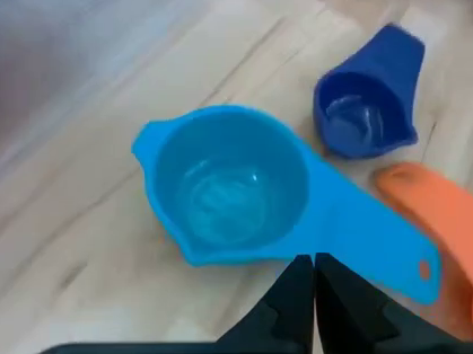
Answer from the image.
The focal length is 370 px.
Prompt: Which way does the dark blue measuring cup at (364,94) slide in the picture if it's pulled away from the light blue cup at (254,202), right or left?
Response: Right.

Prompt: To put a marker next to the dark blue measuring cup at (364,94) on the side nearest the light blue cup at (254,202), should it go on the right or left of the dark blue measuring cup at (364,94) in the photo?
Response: Left.

